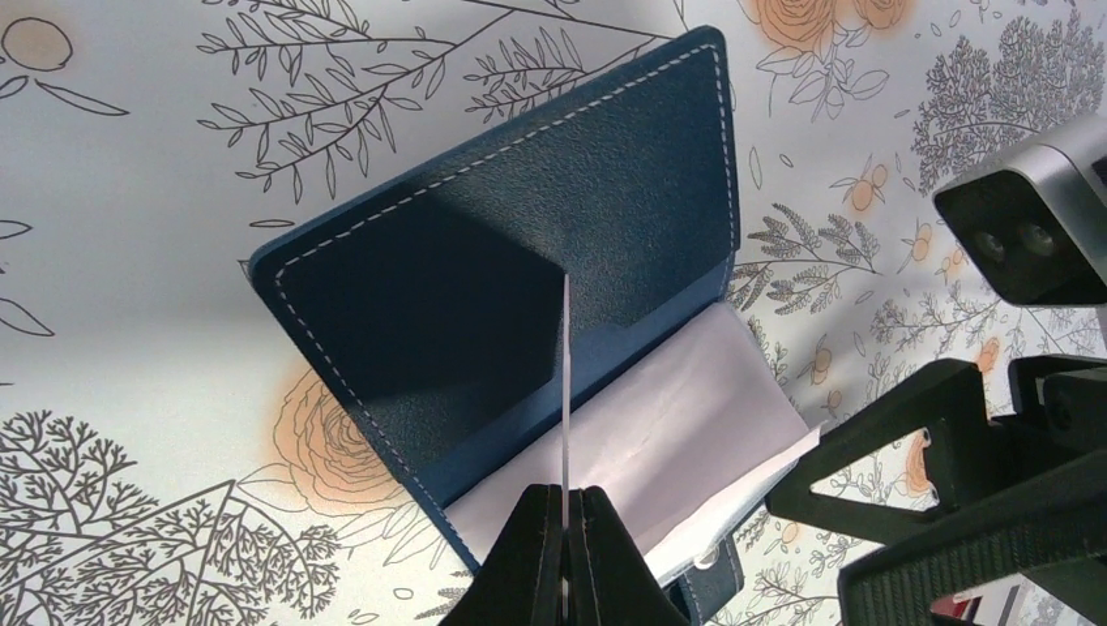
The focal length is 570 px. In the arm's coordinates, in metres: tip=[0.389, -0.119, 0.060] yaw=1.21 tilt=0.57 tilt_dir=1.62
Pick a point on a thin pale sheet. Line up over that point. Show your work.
Thin pale sheet: at (689, 427)
Where the gripper would land: (474, 427)
Gap right in the picture ~ 0.060 m
Gap up in the picture ~ -0.011 m
Picture right, in the arm's axes = (cos(yaw), sin(yaw)) = (cos(1.21), sin(1.21)) = (0.353, 0.936)
Picture up, in the arm's axes = (-sin(yaw), cos(yaw)) = (-0.936, 0.353)
Move = gap right * picture right + gap up * picture up = 0.060 * (0.353, 0.936) + (-0.011) * (-0.936, 0.353) = (0.031, 0.052) m
Target = tip + move = (0.389, -0.119) + (0.031, 0.052) = (0.420, -0.067) m
Length of the move = sqrt(0.031**2 + 0.052**2) = 0.061 m
Lined up to begin with (within 0.02 m)? 0.061 >= 0.02, so no
